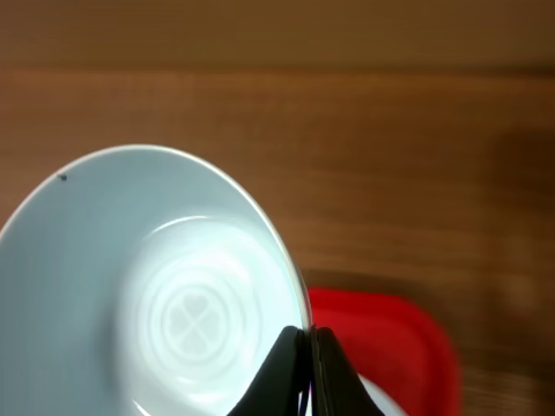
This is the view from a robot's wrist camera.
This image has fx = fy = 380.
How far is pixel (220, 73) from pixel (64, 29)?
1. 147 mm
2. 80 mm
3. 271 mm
1.
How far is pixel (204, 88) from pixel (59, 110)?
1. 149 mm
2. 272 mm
1.
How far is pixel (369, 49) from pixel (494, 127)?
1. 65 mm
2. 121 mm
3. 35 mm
2.
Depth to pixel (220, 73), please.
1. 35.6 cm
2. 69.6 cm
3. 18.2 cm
1.
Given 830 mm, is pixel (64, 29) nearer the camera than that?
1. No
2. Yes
2.
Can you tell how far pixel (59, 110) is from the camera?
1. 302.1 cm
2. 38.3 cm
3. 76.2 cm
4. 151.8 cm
2.
